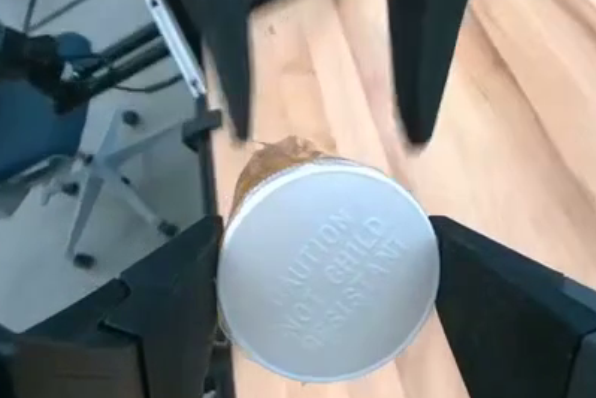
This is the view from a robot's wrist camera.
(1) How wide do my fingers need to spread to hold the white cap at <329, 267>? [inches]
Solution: 1.7 inches
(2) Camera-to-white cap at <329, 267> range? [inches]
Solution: 3.6 inches
